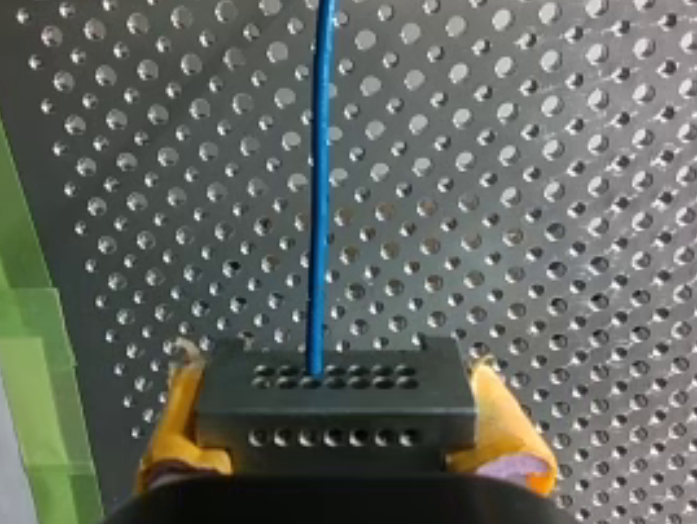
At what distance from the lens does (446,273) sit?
39.1 cm

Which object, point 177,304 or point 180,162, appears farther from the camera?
point 177,304

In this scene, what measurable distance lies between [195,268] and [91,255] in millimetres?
52

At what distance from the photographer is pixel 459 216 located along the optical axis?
38.0 cm

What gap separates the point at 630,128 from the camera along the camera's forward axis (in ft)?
1.20

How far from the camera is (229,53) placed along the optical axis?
357mm

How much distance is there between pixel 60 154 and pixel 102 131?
25 millimetres

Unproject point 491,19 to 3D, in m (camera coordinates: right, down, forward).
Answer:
(0.062, -0.106, 0.348)

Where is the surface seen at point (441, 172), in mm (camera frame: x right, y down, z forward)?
(44, -42, 372)

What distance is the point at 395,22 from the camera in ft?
1.14

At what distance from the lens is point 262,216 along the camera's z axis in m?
0.38

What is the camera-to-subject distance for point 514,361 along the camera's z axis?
0.41m

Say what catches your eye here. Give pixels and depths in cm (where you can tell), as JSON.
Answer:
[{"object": "connector", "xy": [335, 390]}, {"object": "perforated counter", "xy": [610, 214], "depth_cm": 37.9}, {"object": "blue cable", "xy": [322, 149]}]

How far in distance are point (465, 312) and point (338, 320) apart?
6.5 cm

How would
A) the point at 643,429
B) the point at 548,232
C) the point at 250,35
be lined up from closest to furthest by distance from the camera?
the point at 250,35
the point at 548,232
the point at 643,429

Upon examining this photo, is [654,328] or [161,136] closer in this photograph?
[161,136]

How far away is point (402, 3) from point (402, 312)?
0.15 meters

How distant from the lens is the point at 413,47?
352 mm
